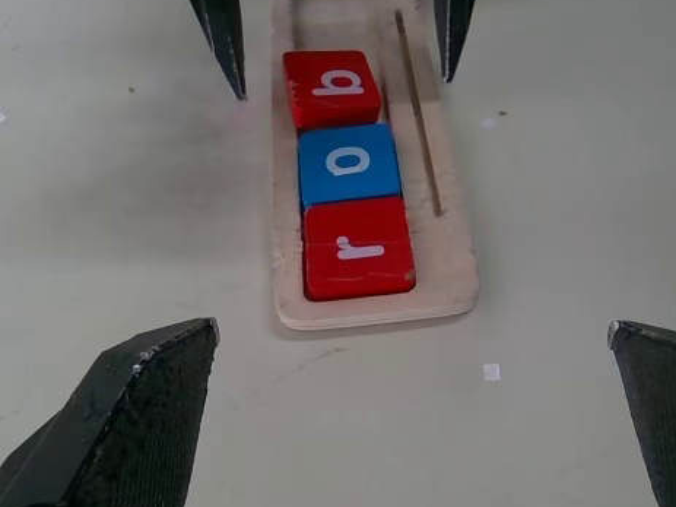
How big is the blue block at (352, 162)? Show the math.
True size: about 3.1 cm
Endpoints: (300, 170), (396, 156)
Size in the image = sqrt((396 - 300)^2 + (170 - 156)^2) = 97 px
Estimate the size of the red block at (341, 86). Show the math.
True size: about 3.0 cm
Endpoints: (288, 91), (376, 83)
Size in the image = sqrt((376 - 288)^2 + (91 - 83)^2) = 88 px
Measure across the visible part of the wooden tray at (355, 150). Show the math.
True size: about 5.9 cm
Endpoints: (273, 161), (449, 139)
Size in the image = sqrt((449 - 273)^2 + (161 - 139)^2) = 177 px
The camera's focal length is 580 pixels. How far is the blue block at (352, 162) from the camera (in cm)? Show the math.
Distance from the camera = focal length * true size / size in the image = 580 * 3.1 / 97 = 18.5 cm
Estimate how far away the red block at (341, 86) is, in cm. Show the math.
Distance from the camera = focal length * true size / size in the image = 580 * 3.0 / 88 = 19.8 cm
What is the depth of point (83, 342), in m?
0.164
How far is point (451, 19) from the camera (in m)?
0.185
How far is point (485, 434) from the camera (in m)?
0.146
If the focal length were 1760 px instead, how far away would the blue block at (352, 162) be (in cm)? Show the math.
Distance from the camera = focal length * true size / size in the image = 1760 * 3.1 / 97 = 56.2 cm
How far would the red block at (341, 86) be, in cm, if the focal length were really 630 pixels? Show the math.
Distance from the camera = focal length * true size / size in the image = 630 * 3.0 / 88 = 21.5 cm
